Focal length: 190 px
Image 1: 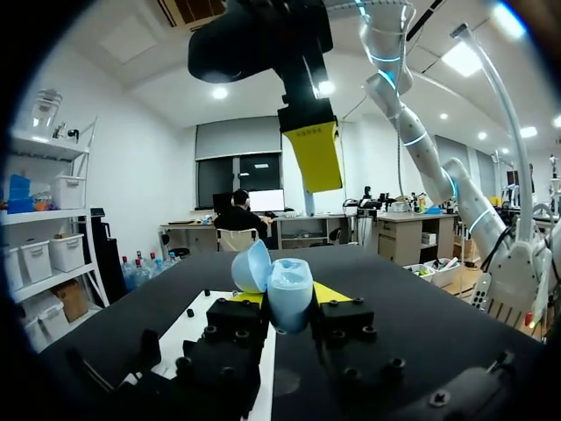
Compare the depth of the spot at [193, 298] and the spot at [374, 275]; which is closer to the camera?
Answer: The spot at [193, 298].
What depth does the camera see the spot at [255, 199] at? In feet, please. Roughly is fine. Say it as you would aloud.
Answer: Eight feet.
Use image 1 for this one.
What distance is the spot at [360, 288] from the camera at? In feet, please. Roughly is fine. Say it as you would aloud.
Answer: One foot.
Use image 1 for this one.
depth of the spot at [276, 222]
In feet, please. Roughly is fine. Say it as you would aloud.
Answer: Eight feet.
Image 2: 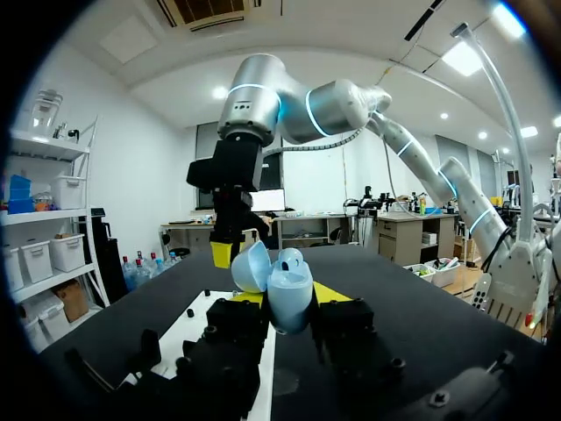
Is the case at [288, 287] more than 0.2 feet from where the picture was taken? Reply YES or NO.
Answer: YES.
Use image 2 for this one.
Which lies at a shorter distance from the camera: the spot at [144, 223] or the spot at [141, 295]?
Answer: The spot at [141, 295].
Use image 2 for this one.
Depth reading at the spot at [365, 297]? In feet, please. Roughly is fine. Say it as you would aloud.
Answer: One foot.
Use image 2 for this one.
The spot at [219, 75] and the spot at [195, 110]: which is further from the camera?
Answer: The spot at [195, 110].
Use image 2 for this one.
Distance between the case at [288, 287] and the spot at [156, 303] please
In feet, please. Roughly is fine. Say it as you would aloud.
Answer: One foot.
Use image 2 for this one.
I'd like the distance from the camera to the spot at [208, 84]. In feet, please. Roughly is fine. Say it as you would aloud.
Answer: Six feet.
